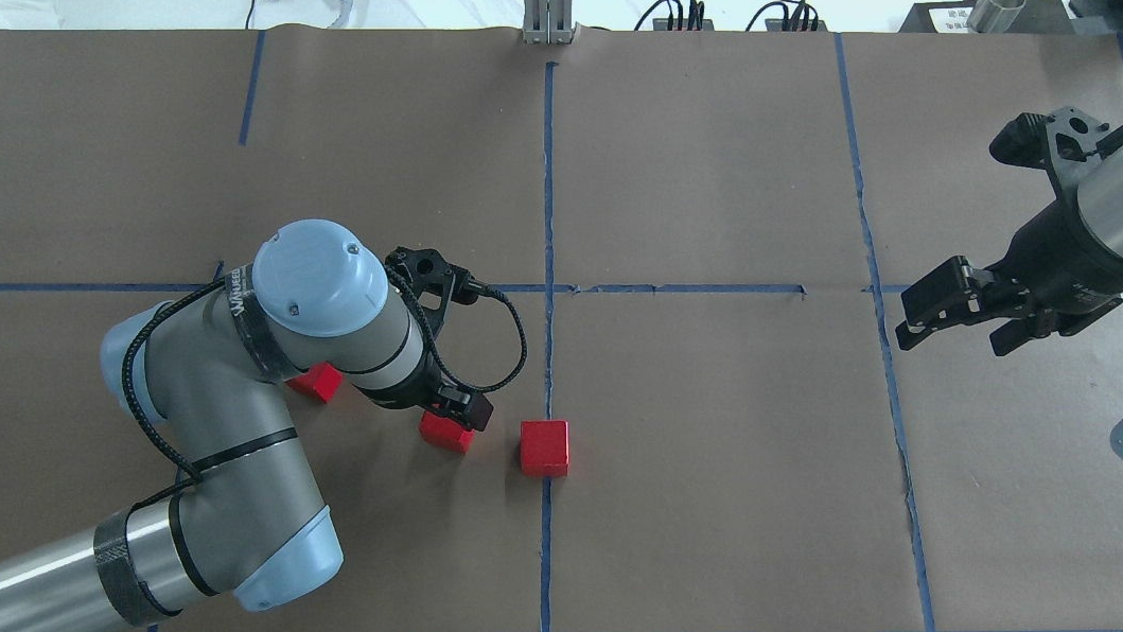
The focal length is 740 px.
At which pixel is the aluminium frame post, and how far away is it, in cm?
(546, 19), 99.0 cm
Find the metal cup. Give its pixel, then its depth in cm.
(989, 14), 107.8 cm
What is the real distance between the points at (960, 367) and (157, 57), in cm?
111.9
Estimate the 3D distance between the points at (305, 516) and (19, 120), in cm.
84.0
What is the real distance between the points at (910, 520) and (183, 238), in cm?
91.5
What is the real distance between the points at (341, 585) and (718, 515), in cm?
40.4
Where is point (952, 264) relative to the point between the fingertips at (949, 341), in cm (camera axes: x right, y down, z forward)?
-4.8, -5.1, -9.7
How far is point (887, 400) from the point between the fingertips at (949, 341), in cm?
23.6
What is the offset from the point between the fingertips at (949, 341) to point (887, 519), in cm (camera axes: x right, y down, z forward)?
2.3, 18.3, 17.4
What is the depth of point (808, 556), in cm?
78.8
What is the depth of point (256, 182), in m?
0.942
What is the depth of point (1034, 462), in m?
0.825
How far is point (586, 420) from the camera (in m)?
0.840
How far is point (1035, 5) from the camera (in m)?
1.100
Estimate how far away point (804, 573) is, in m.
0.783
